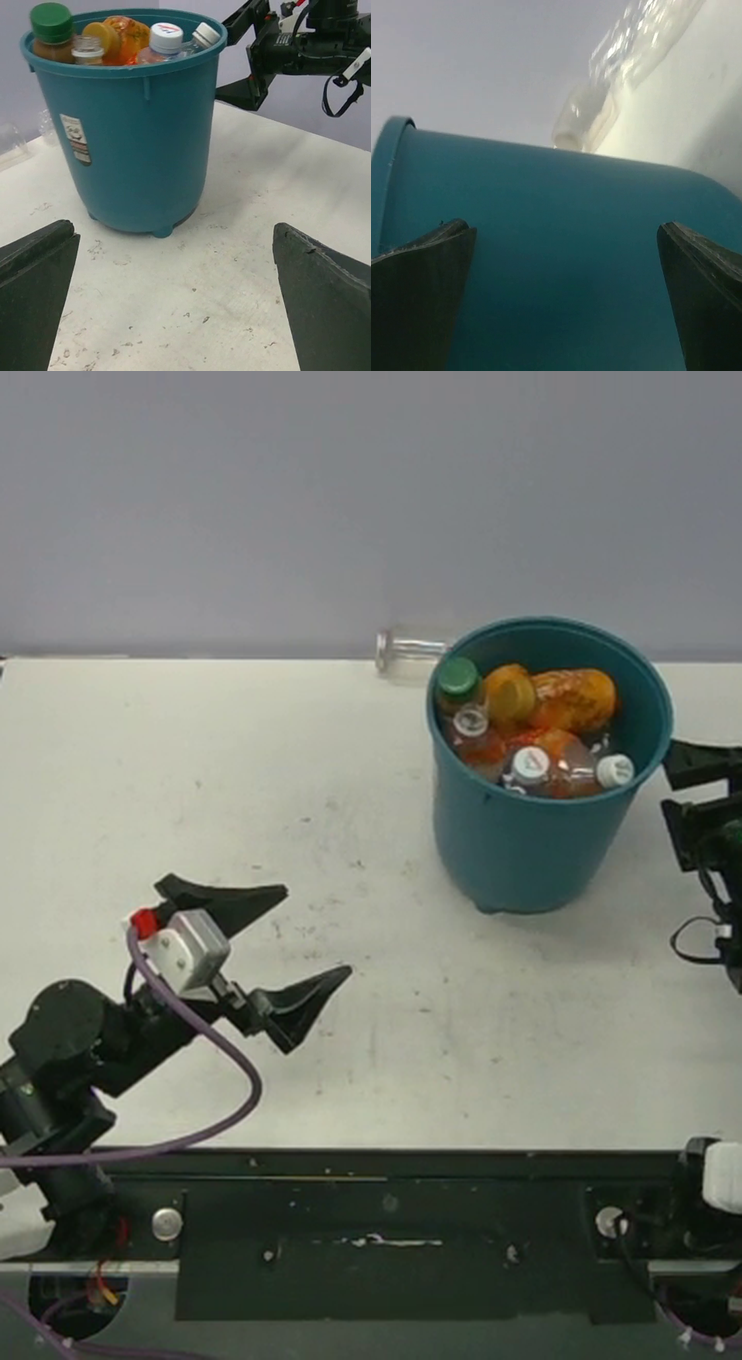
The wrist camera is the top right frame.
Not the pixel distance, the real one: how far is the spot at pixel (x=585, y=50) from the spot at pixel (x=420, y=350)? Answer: 47.2 cm
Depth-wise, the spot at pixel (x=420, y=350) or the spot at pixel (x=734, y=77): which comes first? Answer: The spot at pixel (x=420, y=350)
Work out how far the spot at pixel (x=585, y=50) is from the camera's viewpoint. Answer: 49.2 cm
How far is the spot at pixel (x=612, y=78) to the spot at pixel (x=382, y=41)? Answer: 32.4 cm
